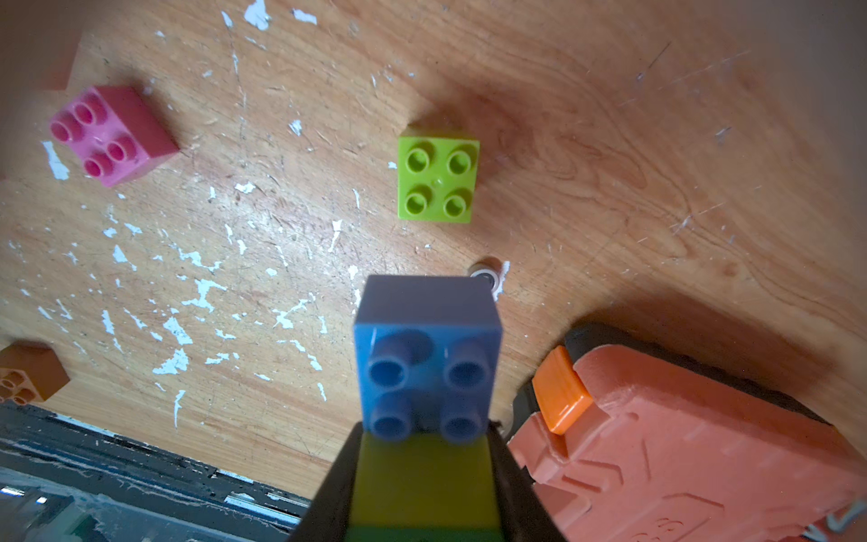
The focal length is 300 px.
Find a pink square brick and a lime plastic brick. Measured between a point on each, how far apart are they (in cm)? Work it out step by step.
Pink square brick: pixel (109, 128), depth ≈ 13.8 cm
Lime plastic brick: pixel (438, 162), depth ≈ 12.0 cm
Gap in the image plane ≈ 15.0 cm
Depth gap = 13.8 − 12.0 = 1.8 cm
Distance = √(gap in the image plane² + depth gap²) = √(15.0² + 1.8²) = 15.1 cm
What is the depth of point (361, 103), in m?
0.147
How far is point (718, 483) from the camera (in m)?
0.178
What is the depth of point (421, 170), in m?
0.119
